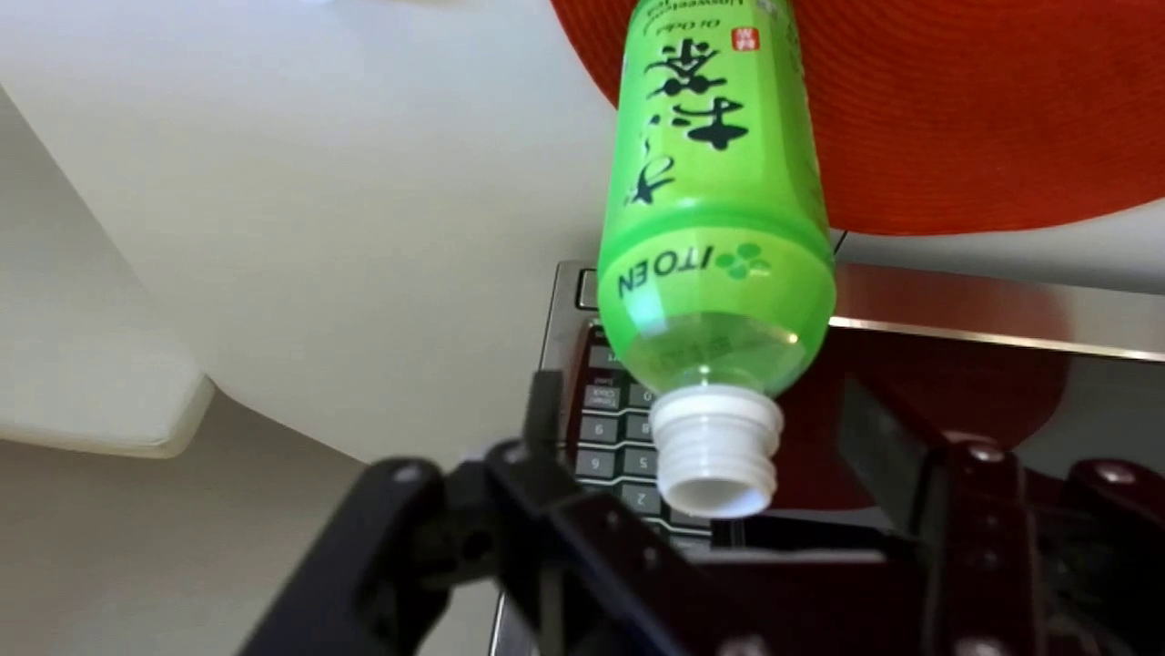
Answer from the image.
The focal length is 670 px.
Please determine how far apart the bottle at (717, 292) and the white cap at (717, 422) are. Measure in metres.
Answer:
0.04m.
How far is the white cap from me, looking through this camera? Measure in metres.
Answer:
0.15m.
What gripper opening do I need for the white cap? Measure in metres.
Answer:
0.03m.
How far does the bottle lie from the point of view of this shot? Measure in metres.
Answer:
0.17m.
